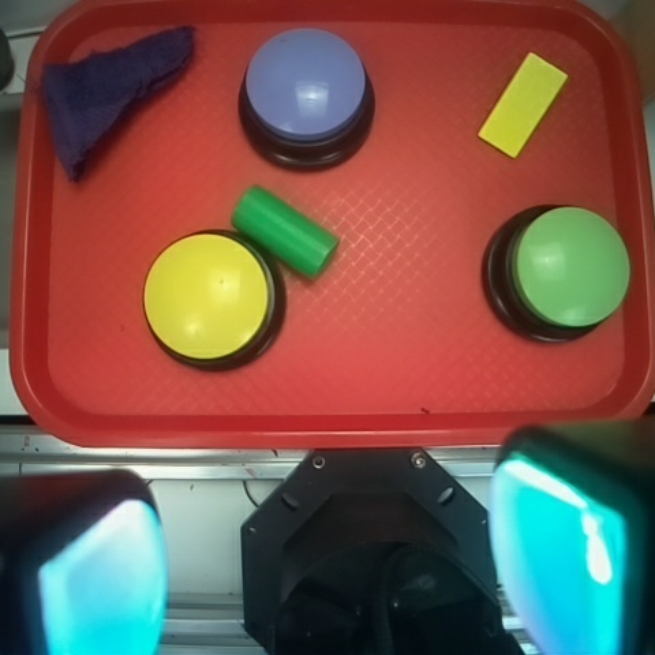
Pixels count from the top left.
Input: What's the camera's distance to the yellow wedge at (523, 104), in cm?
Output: 28.2 centimetres.
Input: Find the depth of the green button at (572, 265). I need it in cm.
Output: 25.3 centimetres.
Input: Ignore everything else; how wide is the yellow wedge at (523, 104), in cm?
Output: 3.1 centimetres.
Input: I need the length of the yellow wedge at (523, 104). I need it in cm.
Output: 6.5 centimetres.
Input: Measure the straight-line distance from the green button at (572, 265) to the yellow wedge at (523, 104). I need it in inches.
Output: 4.5 inches.
